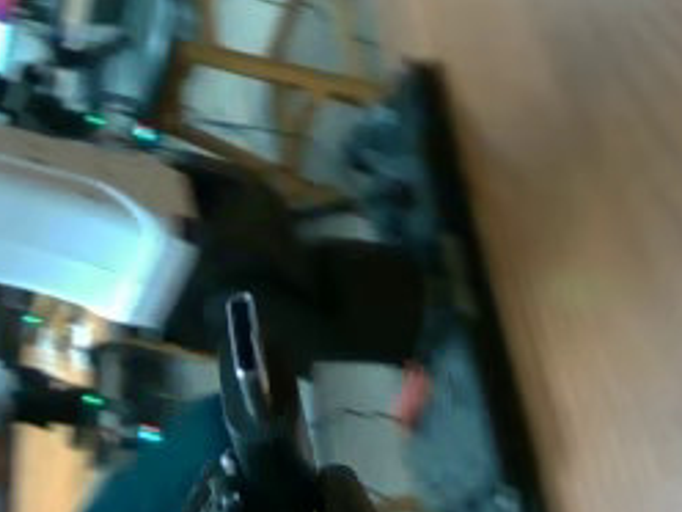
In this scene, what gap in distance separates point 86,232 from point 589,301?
8.50 inches

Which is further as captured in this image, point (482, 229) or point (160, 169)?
point (482, 229)

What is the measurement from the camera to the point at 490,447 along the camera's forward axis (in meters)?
0.419

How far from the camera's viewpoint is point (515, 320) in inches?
17.55

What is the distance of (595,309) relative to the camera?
39.0 cm

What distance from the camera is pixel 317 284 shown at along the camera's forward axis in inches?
15.95

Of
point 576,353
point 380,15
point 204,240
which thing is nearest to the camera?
point 204,240

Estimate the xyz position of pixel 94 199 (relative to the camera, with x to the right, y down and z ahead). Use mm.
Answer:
(-99, -23, 355)

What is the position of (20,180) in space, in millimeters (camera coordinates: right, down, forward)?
(-124, -30, 340)

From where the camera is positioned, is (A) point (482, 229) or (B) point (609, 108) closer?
(B) point (609, 108)

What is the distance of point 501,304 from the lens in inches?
18.01

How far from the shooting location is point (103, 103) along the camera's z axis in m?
1.804

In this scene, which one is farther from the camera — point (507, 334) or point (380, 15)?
point (380, 15)

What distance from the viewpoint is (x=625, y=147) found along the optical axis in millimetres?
381

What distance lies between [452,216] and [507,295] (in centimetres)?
5.3

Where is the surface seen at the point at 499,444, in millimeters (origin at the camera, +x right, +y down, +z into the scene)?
(72, 85, 420)

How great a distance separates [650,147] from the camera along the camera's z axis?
1.205 feet

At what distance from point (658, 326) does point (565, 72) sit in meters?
0.135

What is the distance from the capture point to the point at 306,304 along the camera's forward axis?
40.2 cm

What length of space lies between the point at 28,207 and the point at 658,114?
0.840 ft

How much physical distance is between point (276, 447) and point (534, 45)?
1.340ft

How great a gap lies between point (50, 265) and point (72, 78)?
158.4 cm

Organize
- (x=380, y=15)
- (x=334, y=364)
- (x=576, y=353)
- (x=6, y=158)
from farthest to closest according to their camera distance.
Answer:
(x=380, y=15) > (x=334, y=364) > (x=576, y=353) > (x=6, y=158)
